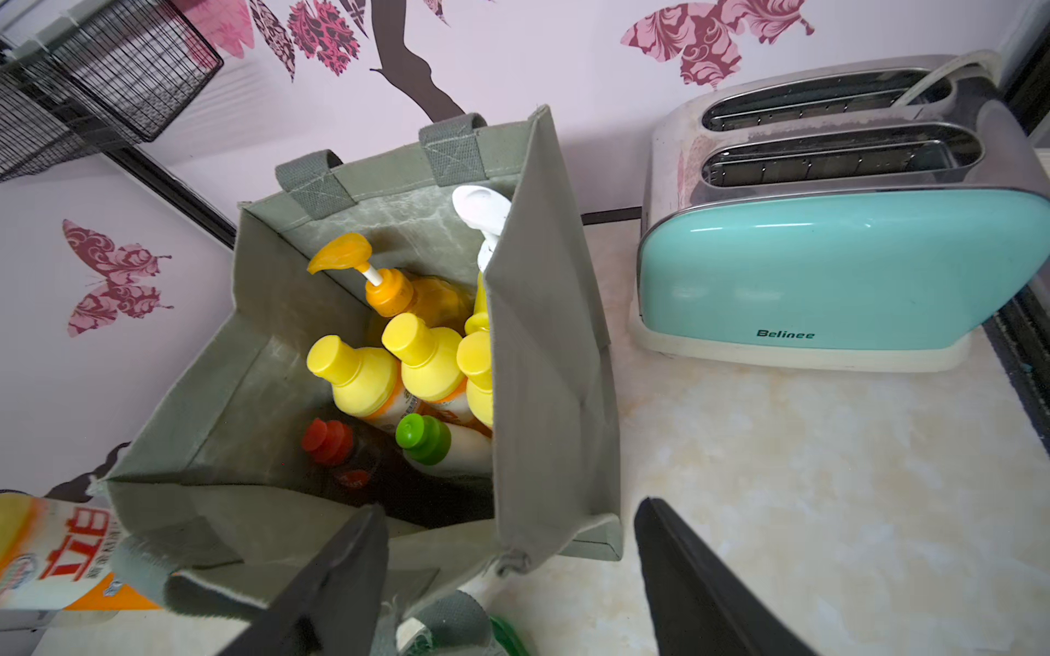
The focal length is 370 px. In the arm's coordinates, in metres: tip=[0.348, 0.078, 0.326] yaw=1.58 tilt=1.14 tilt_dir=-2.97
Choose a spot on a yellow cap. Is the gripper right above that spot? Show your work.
Yellow cap: pixel (333, 361)
Going straight down, the gripper lands at: (627, 589)
Gap right in the picture ≈ -0.163 m
Gap up in the picture ≈ 0.117 m
Picture right, in the arm's axes = (cos(yaw), sin(yaw)) = (cos(1.58), sin(1.58)) = (-0.009, 1.000)
Picture up, in the arm's axes = (-sin(yaw), cos(yaw)) = (-1.000, -0.009)
Move = gap right * picture right + gap up * picture up = -0.163 * (-0.009, 1.000) + 0.117 * (-1.000, -0.009) = (-0.116, -0.164) m
New position = tip + move = (0.348, 0.078) + (-0.116, -0.164) = (0.232, -0.086) m
Distance to move = sqrt((-0.116)^2 + (-0.164)^2) = 0.201 m
Lined up (within 0.02 m)? 0.201 >= 0.02, so no
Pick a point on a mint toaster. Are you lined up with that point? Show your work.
Mint toaster: pixel (847, 215)
Going straight down, the gripper lands at: (627, 589)
Gap right in the picture ≈ 0.188 m
Gap up in the picture ≈ 0.177 m
Picture right, in the arm's axes = (cos(yaw), sin(yaw)) = (cos(1.58), sin(1.58)) = (-0.009, 1.000)
Picture up, in the arm's axes = (-sin(yaw), cos(yaw)) = (-1.000, -0.009)
Move = gap right * picture right + gap up * picture up = 0.188 * (-0.009, 1.000) + 0.177 * (-1.000, -0.009) = (-0.179, 0.186) m
New position = tip + move = (0.348, 0.078) + (-0.179, 0.186) = (0.169, 0.264) m
Distance to move = sqrt((-0.179)^2 + 0.186^2) = 0.258 m
Lined up (within 0.02 m)? 0.258 >= 0.02, so no
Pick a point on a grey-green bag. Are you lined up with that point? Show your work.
Grey-green bag: pixel (220, 495)
Going straight down, the gripper lands at: (627, 589)
Gap right in the picture ≈ -0.213 m
Gap up in the picture ≈ 0.034 m
Picture right, in the arm's axes = (cos(yaw), sin(yaw)) = (cos(1.58), sin(1.58)) = (-0.009, 1.000)
Picture up, in the arm's axes = (-sin(yaw), cos(yaw)) = (-1.000, -0.009)
Move = gap right * picture right + gap up * picture up = -0.213 * (-0.009, 1.000) + 0.034 * (-1.000, -0.009) = (-0.032, -0.213) m
New position = tip + move = (0.348, 0.078) + (-0.032, -0.213) = (0.316, -0.135) m
Distance to move = sqrt((-0.032)^2 + (-0.213)^2) = 0.215 m
Lined up (within 0.02 m)? 0.215 >= 0.02, so no
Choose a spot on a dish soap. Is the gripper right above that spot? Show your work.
Dish soap: pixel (428, 297)
Going straight down, the gripper lands at: (627, 589)
Gap right in the picture ≈ -0.121 m
Gap up in the picture ≈ 0.192 m
Picture right, in the arm's axes = (cos(yaw), sin(yaw)) = (cos(1.58), sin(1.58)) = (-0.009, 1.000)
Picture up, in the arm's axes = (-sin(yaw), cos(yaw)) = (-1.000, -0.009)
Move = gap right * picture right + gap up * picture up = -0.121 * (-0.009, 1.000) + 0.192 * (-1.000, -0.009) = (-0.191, -0.123) m
New position = tip + move = (0.348, 0.078) + (-0.191, -0.123) = (0.157, -0.045) m
Distance to move = sqrt((-0.191)^2 + (-0.123)^2) = 0.227 m
Lined up (within 0.02 m)? 0.227 >= 0.02, so no
